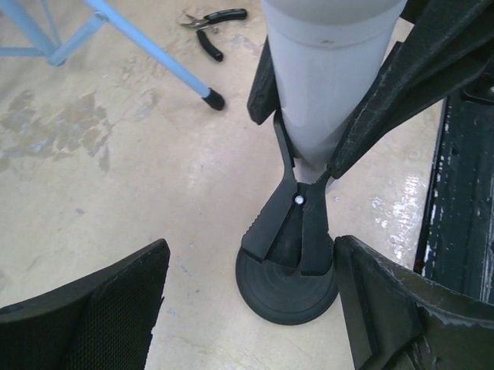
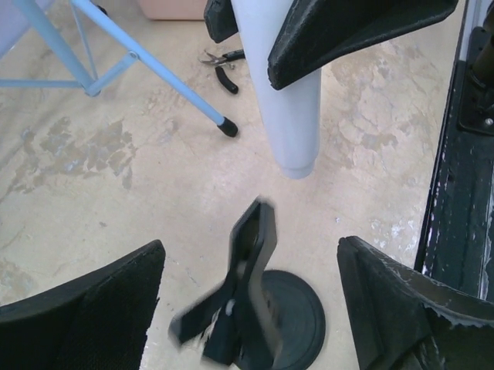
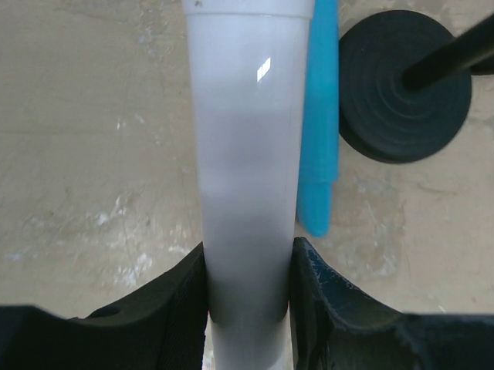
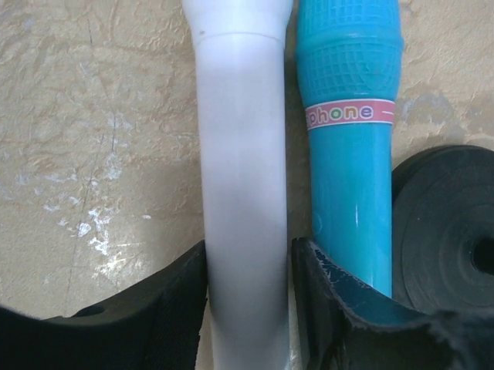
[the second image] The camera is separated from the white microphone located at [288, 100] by 5.7 inches.
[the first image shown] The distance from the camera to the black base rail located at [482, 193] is 13.7 inches.
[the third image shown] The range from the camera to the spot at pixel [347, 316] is 2.6 inches.
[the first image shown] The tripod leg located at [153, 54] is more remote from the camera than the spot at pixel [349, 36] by 10.8 inches.
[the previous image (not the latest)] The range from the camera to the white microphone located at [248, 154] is 3.6 inches.
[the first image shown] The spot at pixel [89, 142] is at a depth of 16.5 inches.
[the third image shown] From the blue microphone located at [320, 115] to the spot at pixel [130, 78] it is 4.9 inches.
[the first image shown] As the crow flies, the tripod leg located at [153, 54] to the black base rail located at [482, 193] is 15.2 inches.
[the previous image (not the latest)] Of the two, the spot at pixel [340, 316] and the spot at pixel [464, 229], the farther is the spot at pixel [464, 229].
